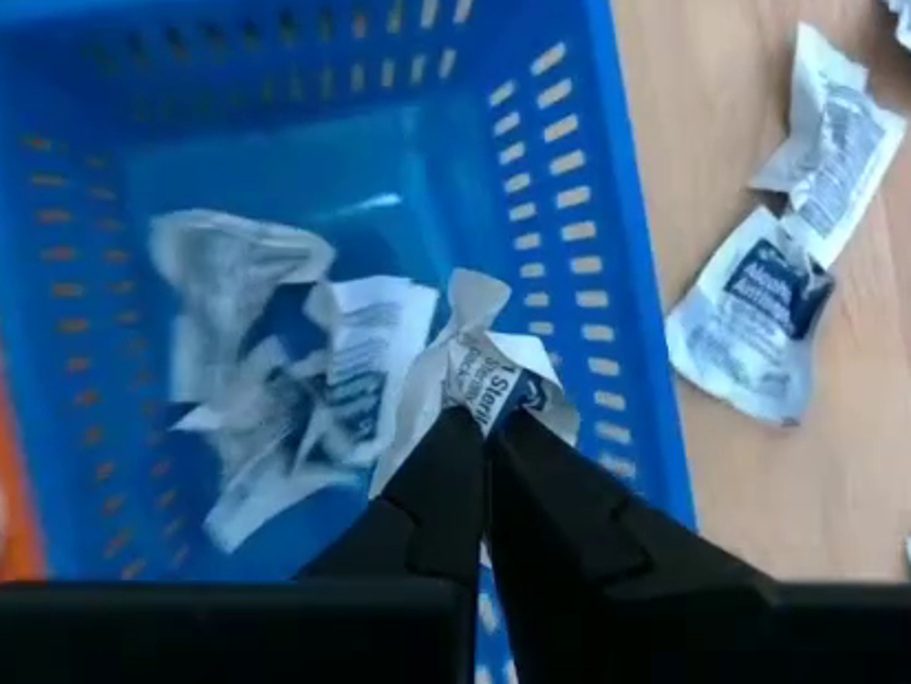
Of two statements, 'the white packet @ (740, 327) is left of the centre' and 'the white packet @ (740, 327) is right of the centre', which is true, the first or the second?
the second
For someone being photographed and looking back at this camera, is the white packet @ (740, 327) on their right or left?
left
